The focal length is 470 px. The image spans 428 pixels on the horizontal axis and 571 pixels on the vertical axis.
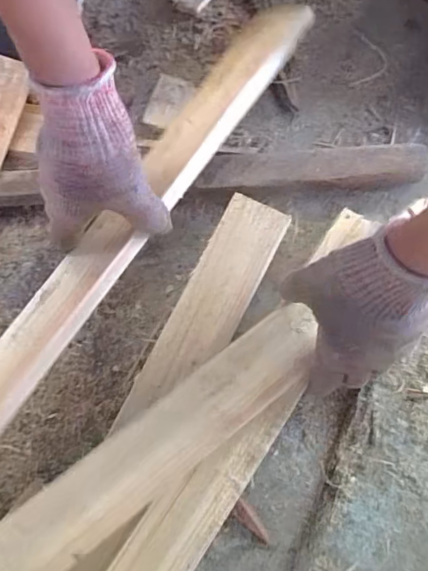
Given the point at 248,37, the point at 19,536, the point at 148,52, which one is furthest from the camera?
the point at 148,52

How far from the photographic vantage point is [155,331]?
47.1 cm

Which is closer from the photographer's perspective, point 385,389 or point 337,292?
point 337,292

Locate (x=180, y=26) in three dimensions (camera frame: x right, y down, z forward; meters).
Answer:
(-0.039, -0.300, 0.557)

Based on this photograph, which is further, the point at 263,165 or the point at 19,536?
the point at 263,165

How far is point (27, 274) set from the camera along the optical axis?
49.1cm

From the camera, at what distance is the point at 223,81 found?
1.520ft

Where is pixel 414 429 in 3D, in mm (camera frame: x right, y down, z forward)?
(190, 136, 446)

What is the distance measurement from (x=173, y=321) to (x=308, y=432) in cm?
16.7

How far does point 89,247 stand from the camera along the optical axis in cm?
41.5

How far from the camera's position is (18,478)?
1.430ft

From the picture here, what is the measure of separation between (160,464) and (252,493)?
0.10 metres

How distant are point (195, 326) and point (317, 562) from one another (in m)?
0.24

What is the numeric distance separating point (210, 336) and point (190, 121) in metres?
0.20

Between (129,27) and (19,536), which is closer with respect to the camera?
(19,536)

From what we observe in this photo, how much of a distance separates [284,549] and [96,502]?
0.565 feet

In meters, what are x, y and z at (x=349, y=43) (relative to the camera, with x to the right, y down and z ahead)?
(0.154, -0.276, 0.552)

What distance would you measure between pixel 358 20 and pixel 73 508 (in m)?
0.59

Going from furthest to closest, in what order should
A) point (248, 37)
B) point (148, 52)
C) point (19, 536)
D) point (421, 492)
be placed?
point (148, 52) > point (248, 37) > point (421, 492) > point (19, 536)

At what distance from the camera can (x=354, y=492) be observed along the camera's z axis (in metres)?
0.43

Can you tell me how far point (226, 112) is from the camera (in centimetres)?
43.6

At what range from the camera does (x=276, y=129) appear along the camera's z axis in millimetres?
524

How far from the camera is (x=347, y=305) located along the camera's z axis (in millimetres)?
353
